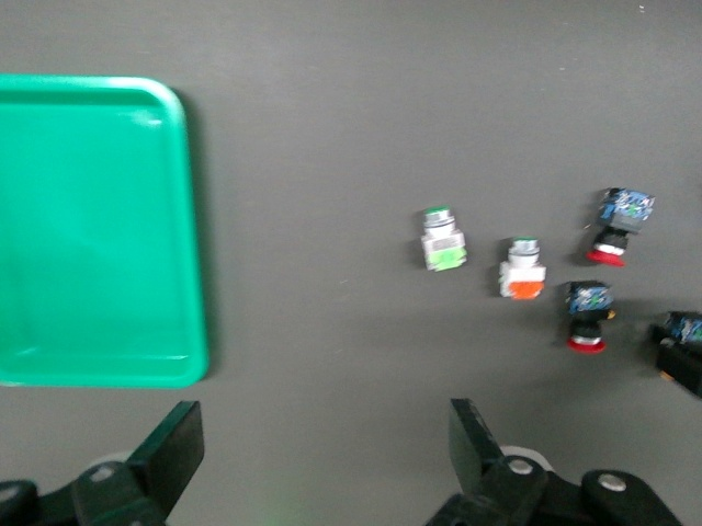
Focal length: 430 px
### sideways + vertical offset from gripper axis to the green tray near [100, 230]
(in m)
The gripper should go 0.269 m left and 0.076 m up.

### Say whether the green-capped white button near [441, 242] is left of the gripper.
no

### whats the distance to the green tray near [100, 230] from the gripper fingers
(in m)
Close to 0.415 m.

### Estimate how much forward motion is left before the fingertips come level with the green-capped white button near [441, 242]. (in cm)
27.7 cm or so.

